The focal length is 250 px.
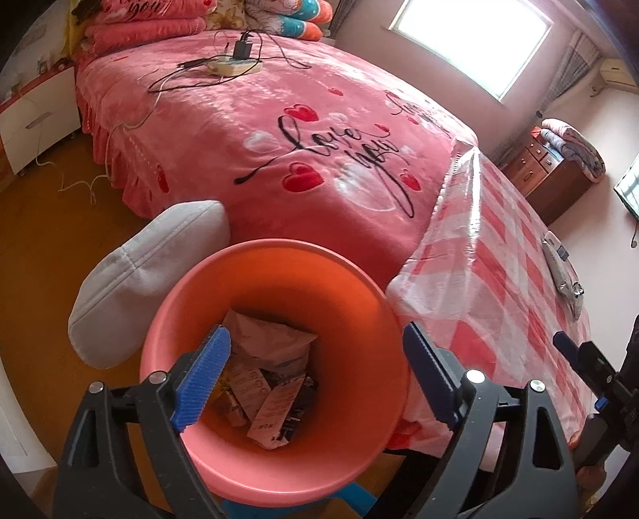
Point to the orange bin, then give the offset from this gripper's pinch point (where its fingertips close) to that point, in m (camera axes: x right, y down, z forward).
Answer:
(359,288), offset (0.042, -0.009, 0.099)

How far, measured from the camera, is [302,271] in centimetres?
23.8

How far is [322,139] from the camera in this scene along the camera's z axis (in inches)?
15.59

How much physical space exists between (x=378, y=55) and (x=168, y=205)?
9.124 feet

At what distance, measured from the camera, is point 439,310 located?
17.3cm

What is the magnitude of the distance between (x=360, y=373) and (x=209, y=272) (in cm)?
18.5

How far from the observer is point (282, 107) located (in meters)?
0.44

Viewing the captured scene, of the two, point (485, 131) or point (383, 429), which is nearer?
point (383, 429)

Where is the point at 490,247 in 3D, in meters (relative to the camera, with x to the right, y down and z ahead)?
(0.190, -0.014, 0.218)

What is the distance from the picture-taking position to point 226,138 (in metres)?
0.33

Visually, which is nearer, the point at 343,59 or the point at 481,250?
the point at 481,250

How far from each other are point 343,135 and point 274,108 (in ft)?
0.49

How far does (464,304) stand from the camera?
0.535 ft

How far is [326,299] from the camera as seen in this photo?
10.35 inches

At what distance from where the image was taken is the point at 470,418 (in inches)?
1.88

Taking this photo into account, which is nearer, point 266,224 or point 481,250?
point 481,250

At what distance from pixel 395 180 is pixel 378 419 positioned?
375 millimetres

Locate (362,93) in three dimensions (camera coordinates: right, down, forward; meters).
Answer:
(0.155, -0.561, 0.673)
